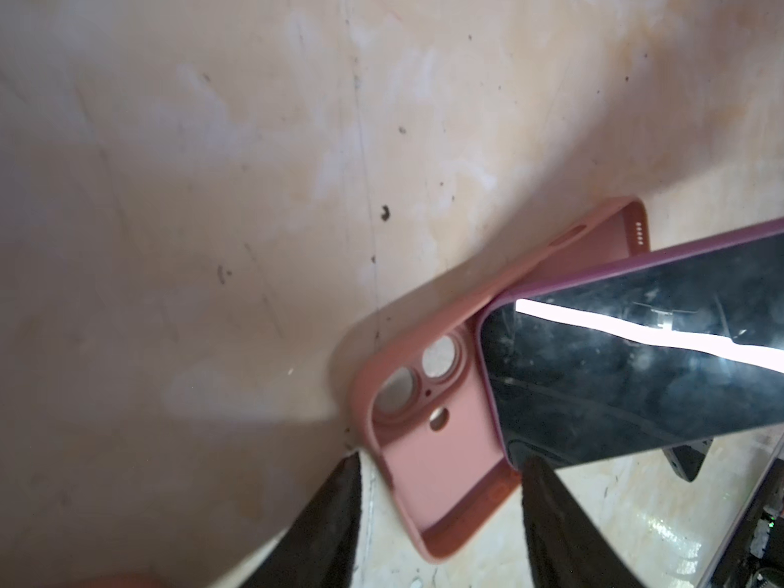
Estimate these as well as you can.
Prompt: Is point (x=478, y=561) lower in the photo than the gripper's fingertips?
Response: Yes.

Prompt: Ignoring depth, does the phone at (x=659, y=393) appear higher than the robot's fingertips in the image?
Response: Yes.

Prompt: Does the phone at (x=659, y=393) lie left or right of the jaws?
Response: To grasp the phone at (x=659, y=393), the jaws have to slide right.

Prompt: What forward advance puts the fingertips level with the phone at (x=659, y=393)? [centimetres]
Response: In the gripper's forward direction, the gap from the tips to the phone at (x=659, y=393) measures 2.8 cm.

